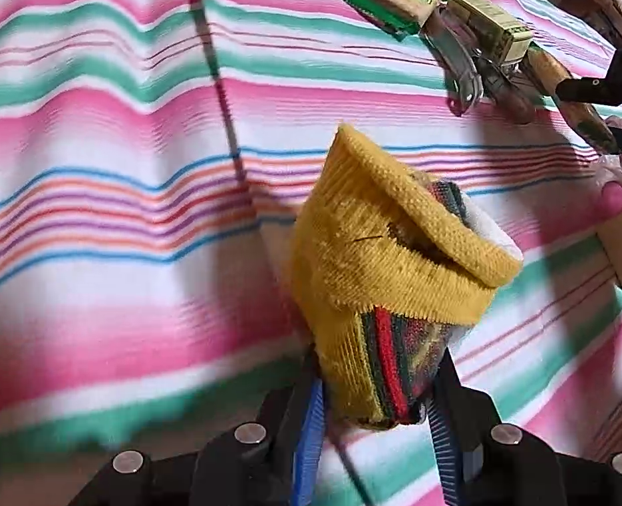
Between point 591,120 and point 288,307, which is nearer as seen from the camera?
point 288,307

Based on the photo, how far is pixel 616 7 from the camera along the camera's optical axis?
110.7 cm

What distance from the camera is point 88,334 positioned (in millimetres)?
114

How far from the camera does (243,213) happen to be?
15.1cm

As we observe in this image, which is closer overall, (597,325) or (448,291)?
(448,291)

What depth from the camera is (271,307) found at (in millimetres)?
141

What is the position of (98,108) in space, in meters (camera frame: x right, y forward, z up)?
(-0.089, 0.145, 0.057)

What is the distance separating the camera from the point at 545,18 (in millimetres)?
434

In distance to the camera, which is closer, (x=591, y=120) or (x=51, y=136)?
(x=51, y=136)

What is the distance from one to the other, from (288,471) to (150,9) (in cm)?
23.3

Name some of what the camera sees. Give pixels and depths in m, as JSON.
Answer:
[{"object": "rolled yellow sock", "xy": [386, 247], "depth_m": 0.088}, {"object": "striped tablecloth", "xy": [54, 180], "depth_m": 0.125}]

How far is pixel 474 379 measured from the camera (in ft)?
0.509

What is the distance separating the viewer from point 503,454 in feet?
0.223

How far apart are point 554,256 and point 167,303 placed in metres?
0.207

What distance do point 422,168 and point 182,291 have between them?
13.0 centimetres

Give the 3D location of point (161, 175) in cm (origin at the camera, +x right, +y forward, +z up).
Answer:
(-6.1, 15.5, 3.0)

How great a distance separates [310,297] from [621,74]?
0.748 feet

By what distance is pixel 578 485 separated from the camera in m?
0.058
